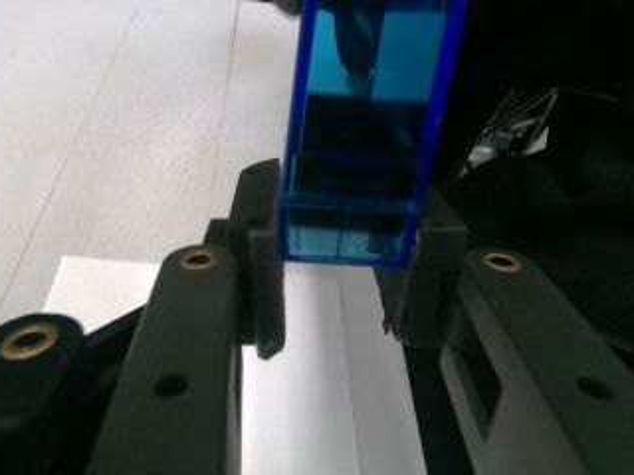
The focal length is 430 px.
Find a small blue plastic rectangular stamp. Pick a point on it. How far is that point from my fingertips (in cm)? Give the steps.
Where the fingertips would meet: at (316, 219), depth ≈ 10.8 cm
Small blue plastic rectangular stamp: at (377, 50), depth ≈ 7.9 cm
Forward = object depth − fingertip depth = 7.9 − 10.8 = -2.9 cm
Right of the fingertips ≈ 1.0 cm
Down from the fingertips ≈ -3.0 cm
Straight-line distance = √(forward² + right² + down²) = √((-2.9)² + 1.0² + (-3.0)²) = 4.3 cm
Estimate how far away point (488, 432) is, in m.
0.067
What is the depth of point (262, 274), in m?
0.085
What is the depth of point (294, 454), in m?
0.186
